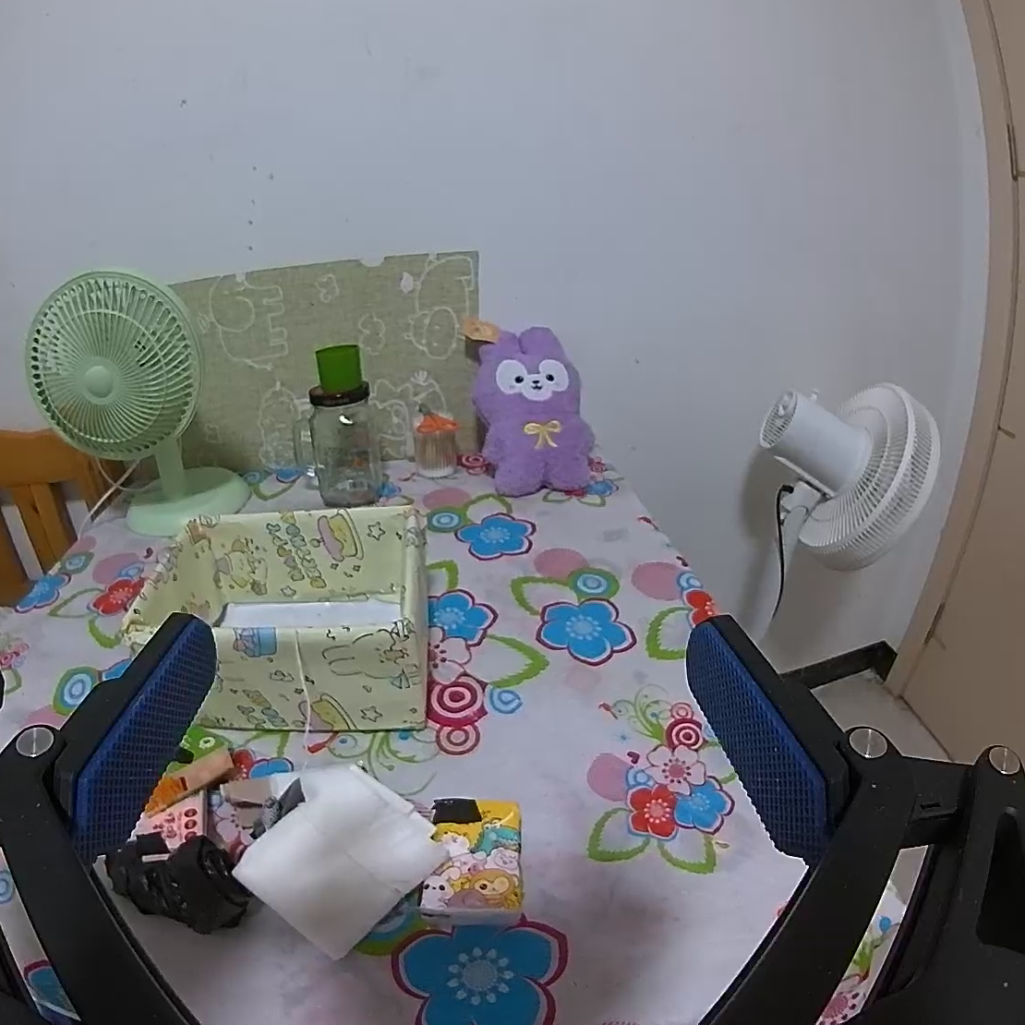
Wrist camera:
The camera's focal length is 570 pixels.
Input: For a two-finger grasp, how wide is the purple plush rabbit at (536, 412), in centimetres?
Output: ~13 cm.
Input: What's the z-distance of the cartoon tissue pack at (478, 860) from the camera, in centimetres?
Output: ~24 cm.
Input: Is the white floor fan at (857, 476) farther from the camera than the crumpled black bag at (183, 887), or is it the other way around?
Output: The white floor fan.
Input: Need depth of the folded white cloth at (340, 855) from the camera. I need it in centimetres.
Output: ~22 cm.
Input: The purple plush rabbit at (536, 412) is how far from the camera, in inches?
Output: ~26 in.
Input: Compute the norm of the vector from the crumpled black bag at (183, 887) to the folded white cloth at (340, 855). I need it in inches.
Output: ~3 in.
